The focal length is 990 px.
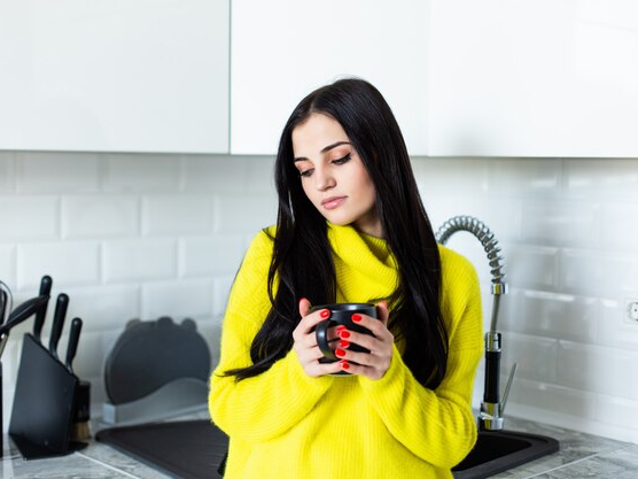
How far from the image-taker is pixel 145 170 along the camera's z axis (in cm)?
215

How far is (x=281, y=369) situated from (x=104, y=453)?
1.99 feet

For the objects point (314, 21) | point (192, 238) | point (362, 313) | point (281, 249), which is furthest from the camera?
point (192, 238)

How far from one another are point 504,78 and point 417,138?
227 mm

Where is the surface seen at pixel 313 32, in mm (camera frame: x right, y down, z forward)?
(-10, -381, 1833)

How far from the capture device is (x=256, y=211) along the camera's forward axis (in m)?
2.36

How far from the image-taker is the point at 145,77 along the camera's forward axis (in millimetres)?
1742

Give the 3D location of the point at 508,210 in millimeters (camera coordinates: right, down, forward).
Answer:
(396, -60, 2064)

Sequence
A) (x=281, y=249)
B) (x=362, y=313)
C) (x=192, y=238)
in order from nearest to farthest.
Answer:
(x=362, y=313)
(x=281, y=249)
(x=192, y=238)

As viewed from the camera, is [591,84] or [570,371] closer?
[591,84]

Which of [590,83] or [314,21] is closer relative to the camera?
[590,83]

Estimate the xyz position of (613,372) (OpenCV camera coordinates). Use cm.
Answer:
(57, 26, 190)

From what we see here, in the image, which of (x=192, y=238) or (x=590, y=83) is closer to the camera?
(x=590, y=83)

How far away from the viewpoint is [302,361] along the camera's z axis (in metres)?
1.28

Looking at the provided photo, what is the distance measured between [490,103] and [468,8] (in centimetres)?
17

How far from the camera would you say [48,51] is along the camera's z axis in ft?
5.30

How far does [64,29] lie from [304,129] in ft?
1.56

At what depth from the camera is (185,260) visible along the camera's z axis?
7.35ft

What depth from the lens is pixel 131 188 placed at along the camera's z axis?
2.13m

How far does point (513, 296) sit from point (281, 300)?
778mm

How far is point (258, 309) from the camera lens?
4.79 feet

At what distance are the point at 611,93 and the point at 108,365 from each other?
1134 mm

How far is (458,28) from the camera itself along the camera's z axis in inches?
67.3
